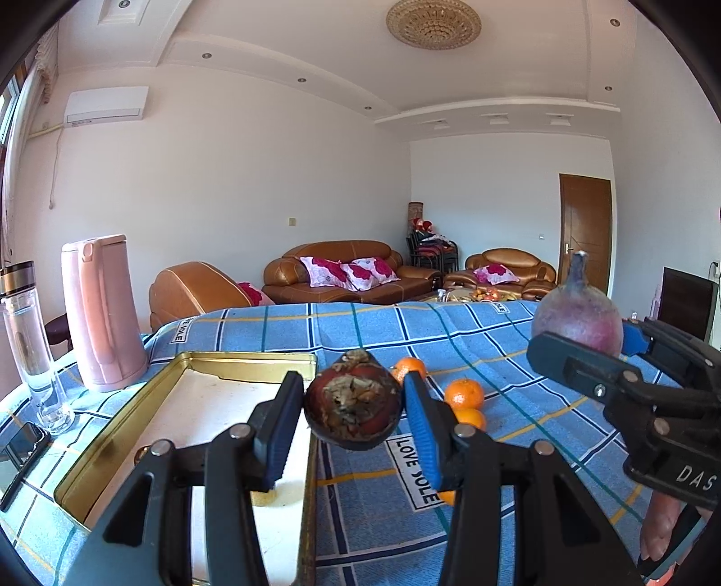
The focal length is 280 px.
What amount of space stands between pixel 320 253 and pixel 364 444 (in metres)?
2.941

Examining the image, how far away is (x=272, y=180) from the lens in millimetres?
2609

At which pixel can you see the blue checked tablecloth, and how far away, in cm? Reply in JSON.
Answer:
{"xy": [361, 325], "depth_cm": 46.1}

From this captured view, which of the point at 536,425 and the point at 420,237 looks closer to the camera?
the point at 536,425

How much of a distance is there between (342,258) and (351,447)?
3085mm

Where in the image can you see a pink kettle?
(102, 316)

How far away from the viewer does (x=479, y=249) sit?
393.8cm

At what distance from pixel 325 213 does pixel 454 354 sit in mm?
3100

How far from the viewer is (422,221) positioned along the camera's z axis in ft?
13.712

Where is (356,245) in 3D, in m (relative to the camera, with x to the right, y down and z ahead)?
(0.046, -0.771, 3.361)

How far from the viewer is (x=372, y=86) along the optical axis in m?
2.593

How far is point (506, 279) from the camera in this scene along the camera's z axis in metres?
3.052

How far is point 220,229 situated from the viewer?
2.314 meters

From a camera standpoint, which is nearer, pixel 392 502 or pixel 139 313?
pixel 392 502

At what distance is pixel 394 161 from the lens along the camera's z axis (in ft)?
13.354

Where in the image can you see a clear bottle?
[27,334]

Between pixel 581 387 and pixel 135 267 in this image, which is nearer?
pixel 581 387

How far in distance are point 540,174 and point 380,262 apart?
9.497ft

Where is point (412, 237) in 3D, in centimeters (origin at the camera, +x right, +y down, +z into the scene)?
(93.4, -110.1, 412.4)

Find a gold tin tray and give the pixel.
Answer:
(113,444)

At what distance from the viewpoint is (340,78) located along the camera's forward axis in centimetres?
236.3

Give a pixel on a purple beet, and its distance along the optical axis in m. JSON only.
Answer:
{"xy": [577, 318], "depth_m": 0.086}
